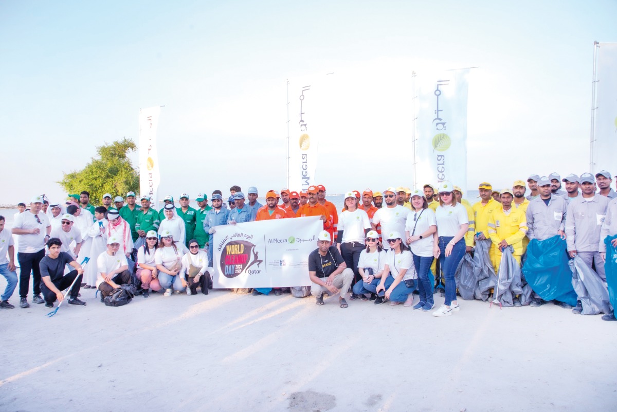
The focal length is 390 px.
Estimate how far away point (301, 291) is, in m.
6.875
